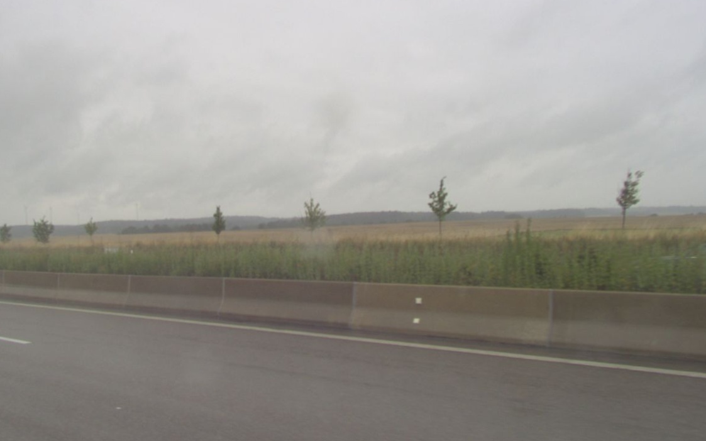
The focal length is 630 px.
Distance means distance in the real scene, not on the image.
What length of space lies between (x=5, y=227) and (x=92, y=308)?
66.9 m

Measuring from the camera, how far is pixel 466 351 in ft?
34.5

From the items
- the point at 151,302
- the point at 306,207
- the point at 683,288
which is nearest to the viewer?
the point at 683,288

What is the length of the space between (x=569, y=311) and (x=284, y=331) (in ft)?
17.6

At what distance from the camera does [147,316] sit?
44.8ft

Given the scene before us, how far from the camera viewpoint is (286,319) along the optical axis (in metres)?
12.5

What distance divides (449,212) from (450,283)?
27360 mm

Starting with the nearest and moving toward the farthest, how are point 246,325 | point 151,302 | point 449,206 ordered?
point 246,325 < point 151,302 < point 449,206

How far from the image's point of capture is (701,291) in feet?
31.0

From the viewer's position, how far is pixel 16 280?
1907cm

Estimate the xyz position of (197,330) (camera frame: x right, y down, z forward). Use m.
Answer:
(-2.89, 2.00, 11.35)

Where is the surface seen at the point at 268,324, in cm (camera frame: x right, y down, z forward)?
(-175, 207, 1269)

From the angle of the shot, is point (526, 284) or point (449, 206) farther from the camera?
point (449, 206)

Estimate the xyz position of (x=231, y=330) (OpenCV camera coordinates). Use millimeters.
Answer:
(-2357, 2047, 11837)

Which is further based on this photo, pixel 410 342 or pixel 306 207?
pixel 306 207

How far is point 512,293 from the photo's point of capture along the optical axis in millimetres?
10361

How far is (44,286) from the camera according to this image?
17980 millimetres

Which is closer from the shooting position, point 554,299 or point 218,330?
point 554,299

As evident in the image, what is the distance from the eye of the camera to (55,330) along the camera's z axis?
1146 cm

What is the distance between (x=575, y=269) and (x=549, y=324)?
1134 mm

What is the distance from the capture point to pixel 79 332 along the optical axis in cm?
1104

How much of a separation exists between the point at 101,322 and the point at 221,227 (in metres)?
37.5

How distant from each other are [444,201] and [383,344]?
29.0m
